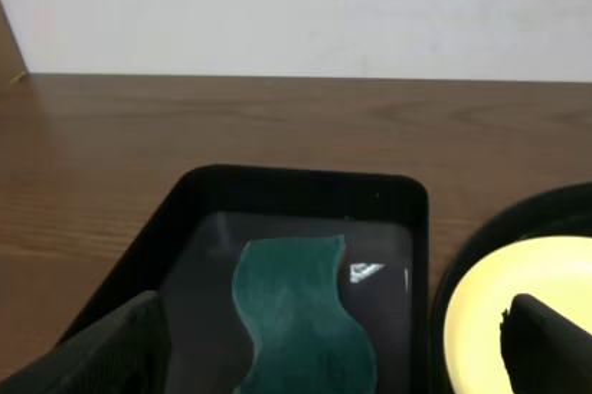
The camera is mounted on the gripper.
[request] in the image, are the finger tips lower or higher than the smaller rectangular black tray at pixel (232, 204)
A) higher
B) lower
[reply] B
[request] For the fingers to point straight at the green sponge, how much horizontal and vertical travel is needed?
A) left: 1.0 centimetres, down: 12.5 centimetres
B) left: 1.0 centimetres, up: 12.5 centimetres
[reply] A
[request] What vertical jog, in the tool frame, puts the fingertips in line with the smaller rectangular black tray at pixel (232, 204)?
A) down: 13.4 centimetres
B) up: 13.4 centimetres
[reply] A
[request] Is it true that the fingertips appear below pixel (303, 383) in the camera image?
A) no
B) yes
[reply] A
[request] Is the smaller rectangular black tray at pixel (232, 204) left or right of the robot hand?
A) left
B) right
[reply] A
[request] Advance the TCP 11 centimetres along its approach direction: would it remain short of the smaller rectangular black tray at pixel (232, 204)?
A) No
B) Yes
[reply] B
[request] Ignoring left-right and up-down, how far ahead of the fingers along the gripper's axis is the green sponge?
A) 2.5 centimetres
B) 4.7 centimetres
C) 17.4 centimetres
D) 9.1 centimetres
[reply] D
